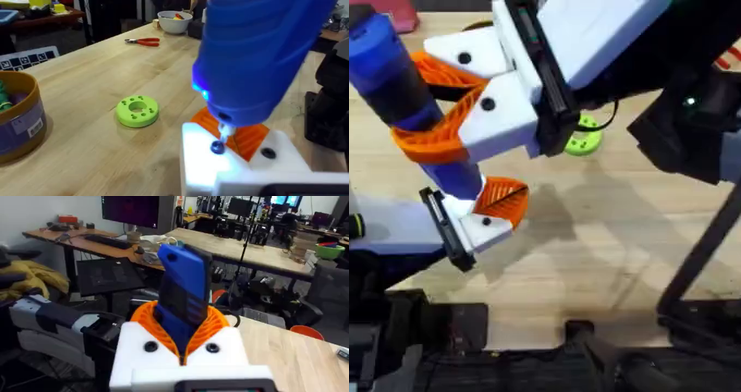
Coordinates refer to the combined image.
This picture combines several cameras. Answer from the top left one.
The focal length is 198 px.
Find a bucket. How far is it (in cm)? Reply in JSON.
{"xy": [19, 117], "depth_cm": 28.8}
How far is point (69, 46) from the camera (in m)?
2.941
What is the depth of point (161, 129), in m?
0.400
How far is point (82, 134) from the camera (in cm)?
37.4
